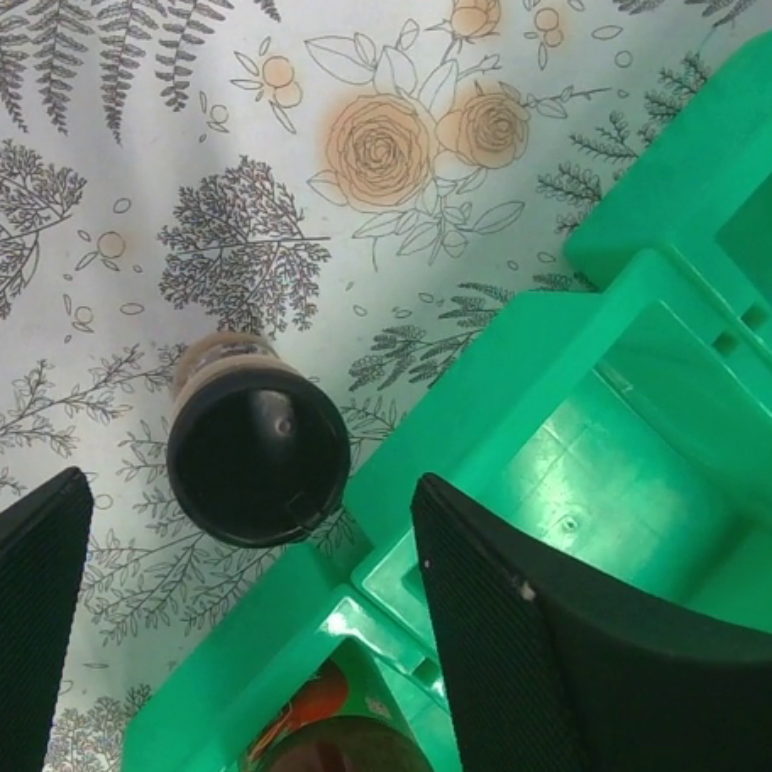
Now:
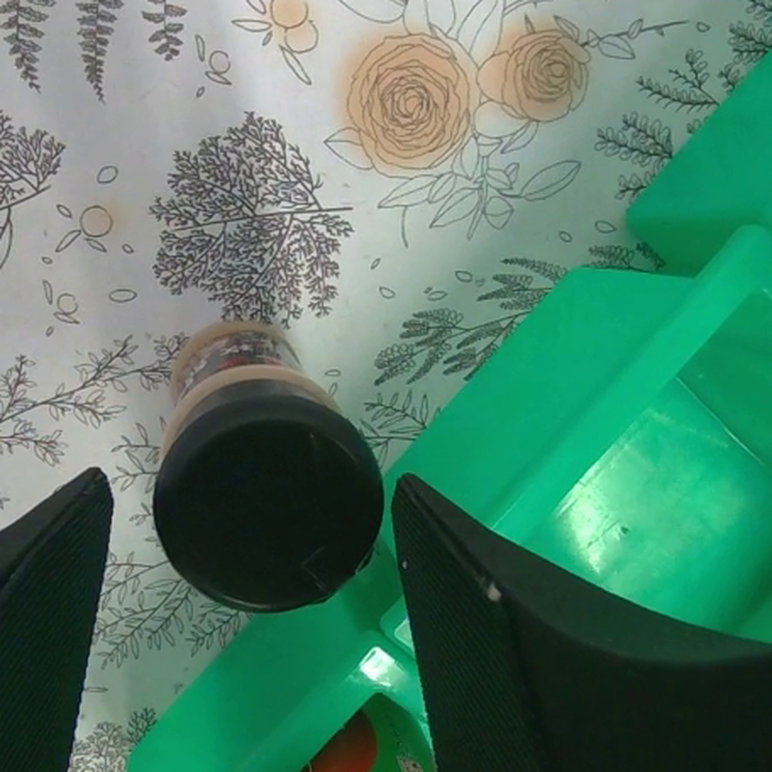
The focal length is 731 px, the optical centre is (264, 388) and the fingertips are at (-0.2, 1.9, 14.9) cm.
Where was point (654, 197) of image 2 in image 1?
[585, 232]
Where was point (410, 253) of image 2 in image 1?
[380, 277]
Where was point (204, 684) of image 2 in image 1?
[193, 661]
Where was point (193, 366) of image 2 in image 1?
[192, 369]
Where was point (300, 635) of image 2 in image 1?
[279, 607]
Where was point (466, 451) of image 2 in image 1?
[427, 448]
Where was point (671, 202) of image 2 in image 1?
[597, 235]
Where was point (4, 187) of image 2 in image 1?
[33, 214]
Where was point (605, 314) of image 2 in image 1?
[539, 325]
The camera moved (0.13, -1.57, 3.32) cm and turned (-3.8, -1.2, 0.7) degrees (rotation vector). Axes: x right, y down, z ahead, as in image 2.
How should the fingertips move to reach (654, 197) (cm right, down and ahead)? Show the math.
Match in image 1: (585, 232)
Lens distortion: small
Corrected for the turn = (585, 232) rotated by (3.8, 1.2, -0.7) degrees = (607, 175)
Shift in x = 607 − 654 = -47 px
Pixels from centre = 607 − 264 = 343 px
Depth = (focal length × move right − pixels from centre × move ahead) ÷ shift = (731 × 0.13 − 343 × 3.32) ÷ (-47) = (95.03 − 1138.76) ÷ (-47) = -1043.73 ÷ (-47) = 22.2 cm
Right of the camera = (x − centre x) × depth ÷ focal length = (654 − 264) × 22.2 ÷ 731 = 11.8 cm
Down from the camera = (y − centre y) × depth ÷ focal length = (197 − 388) × 22.2 ÷ 731 = -5.8 cm
Offset = (right, down, depth) − fingertips = (11.8, -5.8, 22.2) − (-0.2, 1.9, 14.9) = (12.0, -7.7, 7.3) cm
Between the fingers? no
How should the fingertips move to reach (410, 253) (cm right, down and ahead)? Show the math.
Match in image 1: (380, 277)
Lens distortion: small
Corrected for the turn = (380, 277) rotated by (3.8, 1.2, -0.7) degrees = (396, 225)
Shift in y = 225 − 253 = -28 px
Pixels from centre = 225 − 388 = -163 px
Depth = (focal length × move down − pixels from centre × move ahead) ÷ shift = (731 × (-1.57) − (-163) × 3.32) ÷ (-28) = (-1147.67 − (-541.16)) ÷ (-28) = -606.51 ÷ (-28) = 21.7 cm
Right of the camera = (x − centre x) × depth ÷ focal length = (410 − 264) × 21.7 ÷ 731 = 4.3 cm
Down from the camera = (y − centre y) × depth ÷ focal length = (253 − 388) × 21.7 ÷ 731 = -4.0 cm
Offset = (right, down, depth) − fingertips = (4.3, -4.0, 21.7) − (-0.2, 1.9, 14.9) = (4.5, -5.9, 6.8) cm
Between the fingers? no
